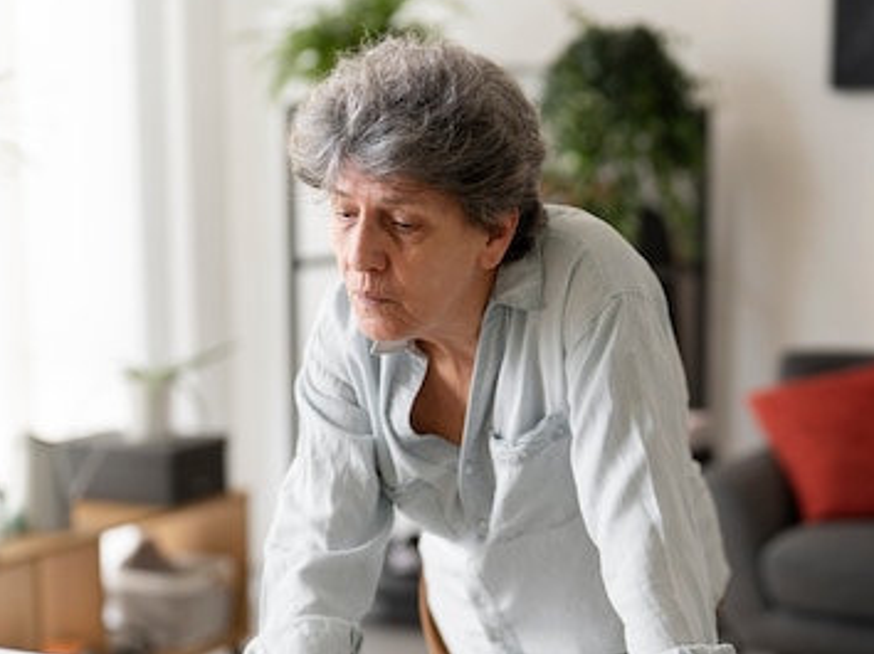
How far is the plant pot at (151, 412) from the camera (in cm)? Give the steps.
Edges: (151, 384), (151, 441)
Physical size ≈ 13.2 cm
Size in pixels = 441 - 384 = 57 px
Focal length ≈ 1920 px
Distance = focal length × physical size / size in pixels = 1920 × 13.2 / 57 = 444.6 cm
